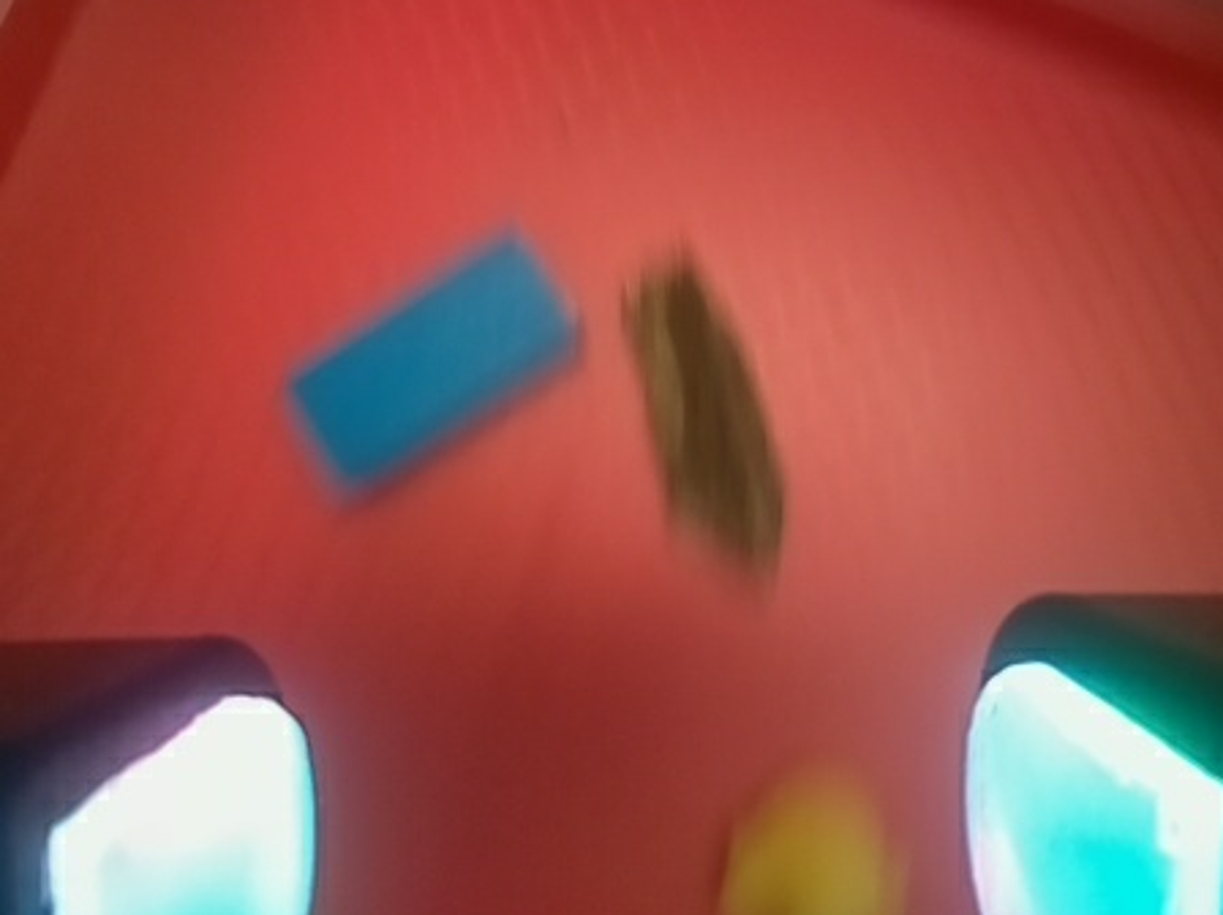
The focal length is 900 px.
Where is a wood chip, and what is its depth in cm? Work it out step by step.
Position in the image: (706, 409)
Edge pixels: (662, 268), (749, 572)
Apparent span = √((749 − 662)² + (572 − 268)²) = 316 px
Actual span ≈ 6.8 cm
Distance = focal length × actual span / apparent span = 900 × 6.8 / 316 = 19.4 cm
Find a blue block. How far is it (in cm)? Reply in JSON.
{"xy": [439, 363], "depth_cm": 19.3}
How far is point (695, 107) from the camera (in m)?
0.204
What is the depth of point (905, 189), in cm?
20.0
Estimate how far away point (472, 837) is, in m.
0.188
